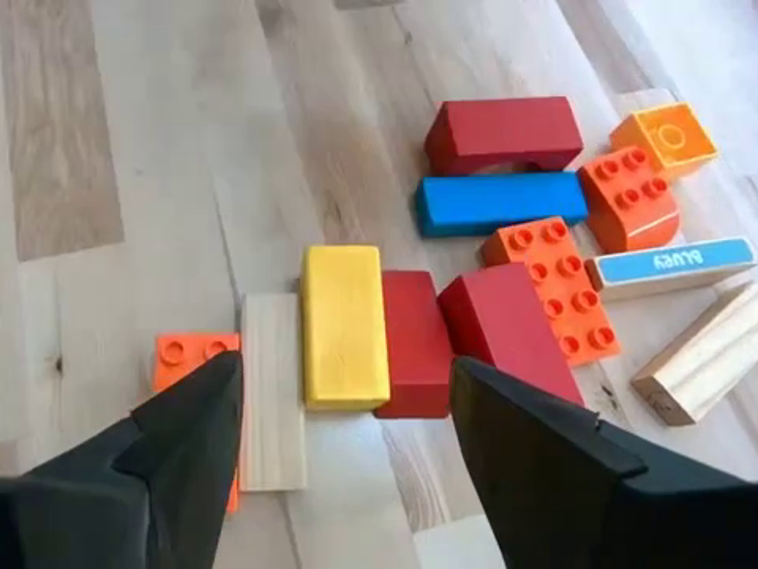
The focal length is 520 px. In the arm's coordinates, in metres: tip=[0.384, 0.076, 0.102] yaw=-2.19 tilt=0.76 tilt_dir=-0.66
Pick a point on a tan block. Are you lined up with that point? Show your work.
Tan block: at (272, 388)
Where the gripper would land if it went straight down: (319, 437)
Error right in the picture ≈ -0.019 m
Error up in the picture ≈ 0.016 m
Picture right, in the arm's axes = (cos(yaw), sin(yaw)) = (cos(-2.19), sin(-2.19)) = (-0.580, -0.814)
Picture up, in the arm's axes = (-sin(yaw), cos(yaw)) = (0.814, -0.580)
Move = error right × picture right + error up × picture up = -0.019 × (-0.580, -0.814) + 0.016 × (0.814, -0.580) = (0.024, 0.006) m
Target = tip + move = (0.384, 0.076) + (0.024, 0.006) = (0.408, 0.082) m
Distance to move = √(0.024² + 0.006²) = 0.025 m
Lined up (within 0.02 m)? 0.025 ≥ 0.02, so no
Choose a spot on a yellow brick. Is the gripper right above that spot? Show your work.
Yellow brick: at (343, 323)
Where the gripper would land if it went straight down: (319, 437)
Error right in the picture ≈ 0.008 m
Error up in the picture ≈ 0.037 m
Picture right, in the arm's axes = (cos(yaw), sin(yaw)) = (cos(-2.19), sin(-2.19)) = (-0.580, -0.814)
Picture up, in the arm's axes = (-sin(yaw), cos(yaw)) = (0.814, -0.580)
Move = error right × picture right + error up × picture up = 0.008 × (-0.580, -0.814) + 0.037 × (0.814, -0.580) = (0.025, -0.028) m
Target = tip + move = (0.384, 0.076) + (0.025, -0.028) = (0.409, 0.048) m
Distance to move = √(0.025² + (-0.028)²) = 0.038 m
Lined up (within 0.02 m)? 0.038 ≥ 0.02, so no
